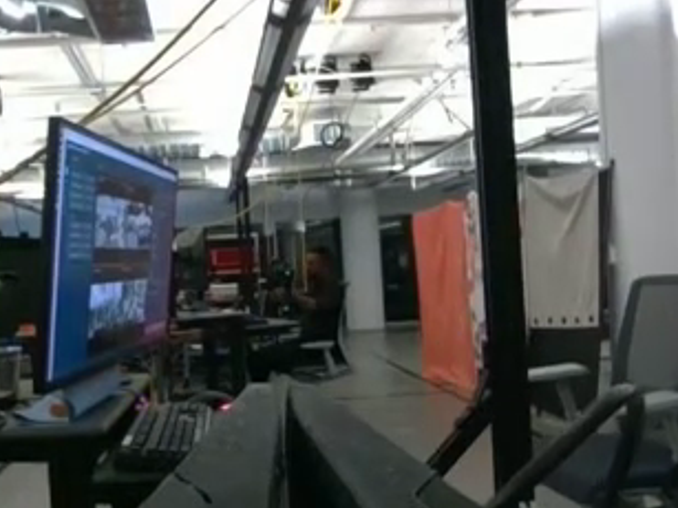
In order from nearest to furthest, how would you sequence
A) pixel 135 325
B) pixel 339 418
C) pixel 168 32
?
pixel 339 418, pixel 135 325, pixel 168 32

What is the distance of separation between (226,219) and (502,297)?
458.0 cm

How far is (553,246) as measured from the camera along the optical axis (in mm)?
4722

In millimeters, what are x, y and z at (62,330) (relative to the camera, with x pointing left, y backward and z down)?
(430, -1059, 118)

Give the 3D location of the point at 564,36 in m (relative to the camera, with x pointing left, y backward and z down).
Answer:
(-1.407, -4.953, -1.389)

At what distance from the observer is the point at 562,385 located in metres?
2.715

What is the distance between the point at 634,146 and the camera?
430.1 cm

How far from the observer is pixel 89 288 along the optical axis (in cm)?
115.7

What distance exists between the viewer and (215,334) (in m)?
4.162

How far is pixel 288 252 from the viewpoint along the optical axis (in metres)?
5.391

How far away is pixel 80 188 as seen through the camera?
1.108 metres

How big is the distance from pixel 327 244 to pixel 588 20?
225.2cm

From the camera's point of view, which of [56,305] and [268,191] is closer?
[56,305]

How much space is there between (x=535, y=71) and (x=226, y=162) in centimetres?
223.1

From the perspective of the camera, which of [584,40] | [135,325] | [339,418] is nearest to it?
[339,418]

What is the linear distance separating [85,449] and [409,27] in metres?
4.394

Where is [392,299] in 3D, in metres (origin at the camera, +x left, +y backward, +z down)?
(-0.392, -5.814, 0.362)

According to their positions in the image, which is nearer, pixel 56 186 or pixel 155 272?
pixel 56 186

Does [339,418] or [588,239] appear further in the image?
[588,239]

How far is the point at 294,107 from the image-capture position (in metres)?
5.409

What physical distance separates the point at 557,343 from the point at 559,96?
1.890m

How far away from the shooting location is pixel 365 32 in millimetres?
5040

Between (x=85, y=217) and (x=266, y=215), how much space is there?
14.076ft
